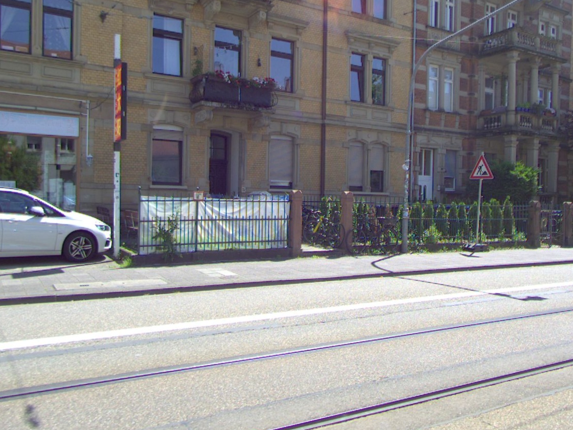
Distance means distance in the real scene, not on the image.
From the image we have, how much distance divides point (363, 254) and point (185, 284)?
573 cm

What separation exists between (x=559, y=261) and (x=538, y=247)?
2.58m

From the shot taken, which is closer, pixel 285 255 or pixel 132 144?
pixel 285 255

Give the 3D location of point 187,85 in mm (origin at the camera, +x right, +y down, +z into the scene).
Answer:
(-3507, -4381, 17504)

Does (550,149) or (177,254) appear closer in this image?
(177,254)

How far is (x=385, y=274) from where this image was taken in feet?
34.6

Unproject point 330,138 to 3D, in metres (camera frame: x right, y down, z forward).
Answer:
(1.78, -3.04, 20.74)

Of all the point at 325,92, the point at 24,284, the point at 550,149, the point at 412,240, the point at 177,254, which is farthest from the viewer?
the point at 550,149

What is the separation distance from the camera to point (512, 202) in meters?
21.6

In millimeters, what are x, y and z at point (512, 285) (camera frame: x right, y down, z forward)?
(4038, 1210, 9188)

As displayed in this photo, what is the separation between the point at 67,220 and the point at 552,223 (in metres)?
17.2

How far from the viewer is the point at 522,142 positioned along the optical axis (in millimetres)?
24962

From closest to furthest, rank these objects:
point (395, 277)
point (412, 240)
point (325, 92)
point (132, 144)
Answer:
point (395, 277) → point (412, 240) → point (132, 144) → point (325, 92)

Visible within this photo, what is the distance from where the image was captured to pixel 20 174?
24765 millimetres

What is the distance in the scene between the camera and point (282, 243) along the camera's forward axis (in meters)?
12.8

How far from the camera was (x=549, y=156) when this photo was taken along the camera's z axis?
25648 millimetres

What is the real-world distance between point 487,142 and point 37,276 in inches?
915

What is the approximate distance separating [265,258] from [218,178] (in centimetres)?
868

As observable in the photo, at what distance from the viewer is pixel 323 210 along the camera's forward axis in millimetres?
15284

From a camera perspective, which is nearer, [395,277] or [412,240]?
[395,277]

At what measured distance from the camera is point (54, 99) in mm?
15096

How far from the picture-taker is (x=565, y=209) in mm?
19160

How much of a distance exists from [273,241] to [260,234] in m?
0.47
